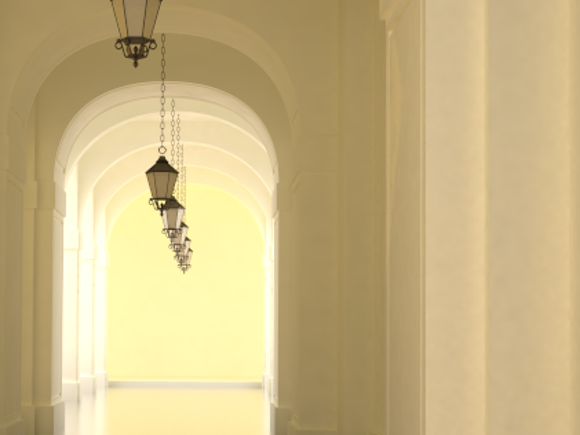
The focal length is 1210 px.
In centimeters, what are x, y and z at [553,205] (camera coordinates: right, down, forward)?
(132, -5, 623)

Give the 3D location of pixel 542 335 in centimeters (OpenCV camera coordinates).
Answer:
(126, 60, 616)

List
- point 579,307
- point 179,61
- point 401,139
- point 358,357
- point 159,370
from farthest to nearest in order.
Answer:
point 159,370, point 179,61, point 358,357, point 401,139, point 579,307

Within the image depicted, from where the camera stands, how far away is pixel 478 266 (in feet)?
20.6

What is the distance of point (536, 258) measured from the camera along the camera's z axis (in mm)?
6198

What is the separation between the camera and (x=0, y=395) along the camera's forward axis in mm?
14348

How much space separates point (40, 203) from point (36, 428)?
359 cm

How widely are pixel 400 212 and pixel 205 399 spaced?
22265mm

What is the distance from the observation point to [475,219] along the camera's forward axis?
6.30 metres

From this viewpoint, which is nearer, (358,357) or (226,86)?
(358,357)

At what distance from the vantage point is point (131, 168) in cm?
3216

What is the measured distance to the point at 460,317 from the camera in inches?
246

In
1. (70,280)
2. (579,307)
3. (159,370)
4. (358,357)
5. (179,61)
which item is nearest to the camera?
(579,307)

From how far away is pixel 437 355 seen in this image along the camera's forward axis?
622cm

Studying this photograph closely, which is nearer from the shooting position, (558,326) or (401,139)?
(558,326)

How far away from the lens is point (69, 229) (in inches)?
1104

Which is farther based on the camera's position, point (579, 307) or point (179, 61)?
point (179, 61)

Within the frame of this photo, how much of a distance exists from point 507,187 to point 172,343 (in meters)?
35.4

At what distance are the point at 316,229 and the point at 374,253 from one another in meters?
1.27

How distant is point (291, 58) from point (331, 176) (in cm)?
154

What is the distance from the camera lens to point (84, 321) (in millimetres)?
31635

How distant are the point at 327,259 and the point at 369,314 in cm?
127

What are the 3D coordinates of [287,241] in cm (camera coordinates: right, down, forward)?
(-5, 39, 1929)
